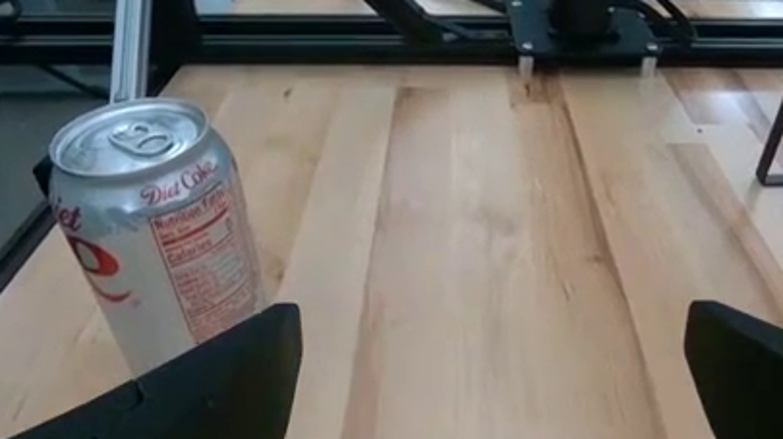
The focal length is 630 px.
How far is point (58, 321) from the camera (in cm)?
31.6
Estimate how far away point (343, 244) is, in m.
0.365
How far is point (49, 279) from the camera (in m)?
0.340
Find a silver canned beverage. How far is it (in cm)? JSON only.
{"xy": [147, 196], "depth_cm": 21.1}
